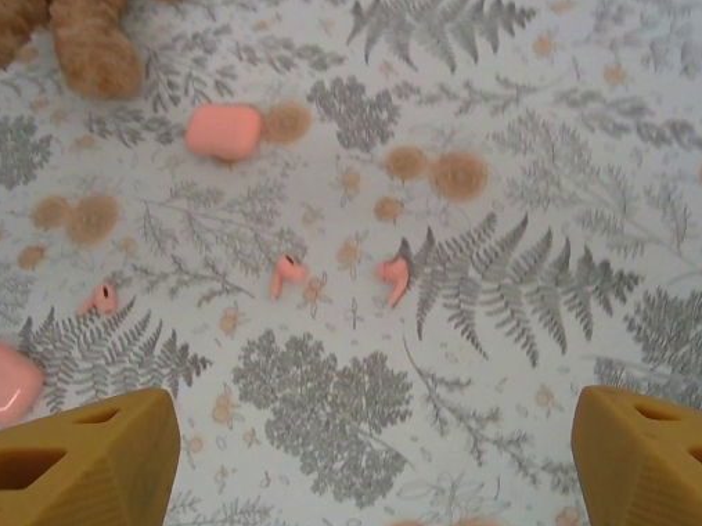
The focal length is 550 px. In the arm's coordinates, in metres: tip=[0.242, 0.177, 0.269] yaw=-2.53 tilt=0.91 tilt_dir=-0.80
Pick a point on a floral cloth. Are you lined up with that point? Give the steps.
Floral cloth: at (510, 164)
Where the gripper would land if it went straight down: (457, 454)
Gap right in the picture ≈ 0.049 m
Gap up in the picture ≈ 0.192 m
Picture right, in the arm's axes = (cos(yaw), sin(yaw)) = (cos(-2.53), sin(-2.53)) = (-0.819, -0.574)
Picture up, in the arm's axes = (-sin(yaw), cos(yaw)) = (0.574, -0.819)
Move = gap right × picture right + gap up × picture up = 0.049 × (-0.819, -0.574) + 0.192 × (0.574, -0.819) = (0.070, -0.185) m
Target = tip + move = (0.242, 0.177) + (0.070, -0.185) = (0.312, -0.008) m
Length of the move = √(0.070² + (-0.185)²) = 0.198 m
Lined up (within 0.02 m)? 0.198 ≥ 0.02, so no
